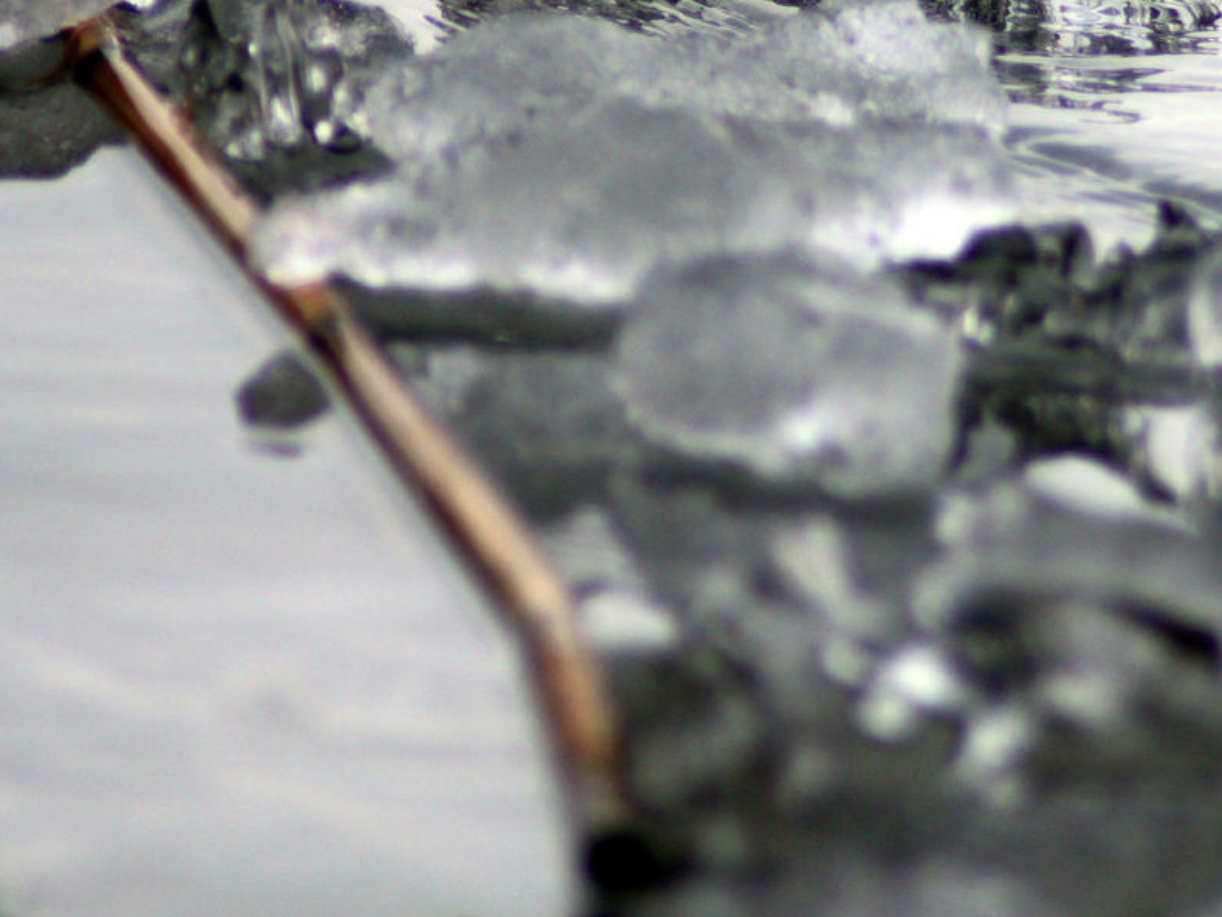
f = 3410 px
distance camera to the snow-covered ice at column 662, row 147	50.7 cm.
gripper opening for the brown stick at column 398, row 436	0.6 cm.
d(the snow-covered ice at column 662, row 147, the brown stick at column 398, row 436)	7.4 cm.
